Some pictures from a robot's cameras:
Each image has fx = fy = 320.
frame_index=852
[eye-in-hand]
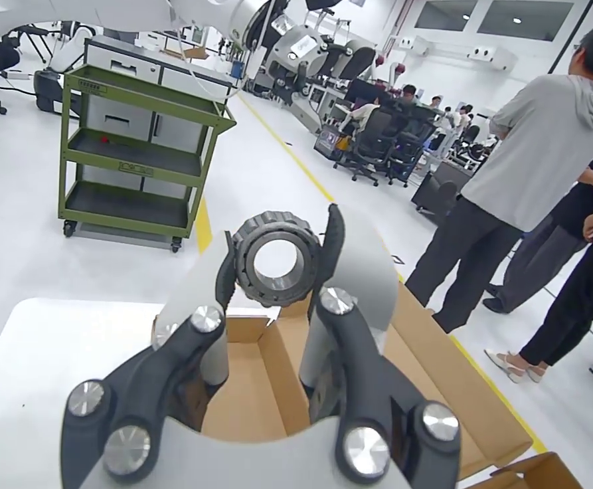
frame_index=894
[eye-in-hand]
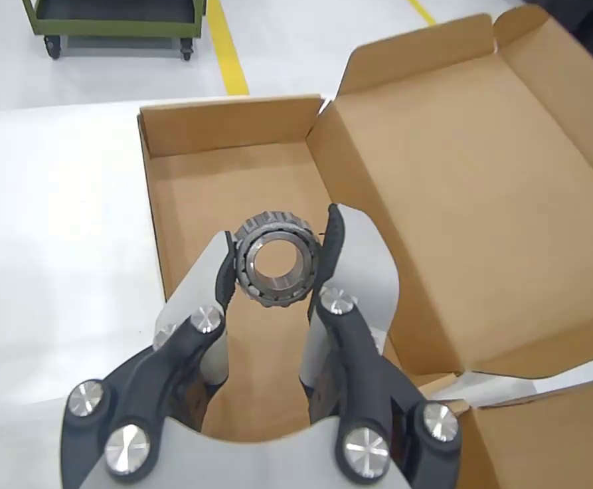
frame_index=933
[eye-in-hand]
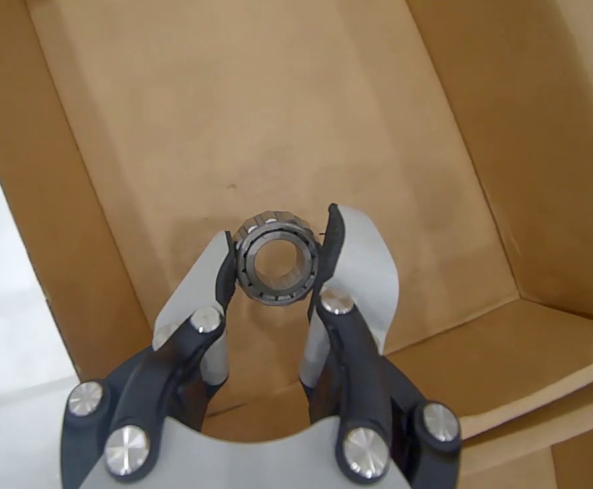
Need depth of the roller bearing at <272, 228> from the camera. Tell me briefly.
0.4 ft.
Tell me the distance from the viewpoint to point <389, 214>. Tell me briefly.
0.6 ft, roughly.
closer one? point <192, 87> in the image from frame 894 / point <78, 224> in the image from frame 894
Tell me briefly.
Point <78, 224> in the image from frame 894.
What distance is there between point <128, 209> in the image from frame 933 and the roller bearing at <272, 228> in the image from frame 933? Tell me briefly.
Straight line: 0.3 ft.
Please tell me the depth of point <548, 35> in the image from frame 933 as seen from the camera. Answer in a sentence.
It's roughly 0.4 ft from the lens.
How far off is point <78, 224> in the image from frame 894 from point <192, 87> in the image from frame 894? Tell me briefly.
3.7 ft or so.
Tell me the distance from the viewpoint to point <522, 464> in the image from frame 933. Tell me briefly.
0.6 ft, roughly.
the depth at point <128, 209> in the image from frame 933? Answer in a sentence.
It's about 0.6 ft away.
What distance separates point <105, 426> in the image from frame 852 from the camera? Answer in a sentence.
Point <105, 426> in the image from frame 852 sits about 0.2 ft away.
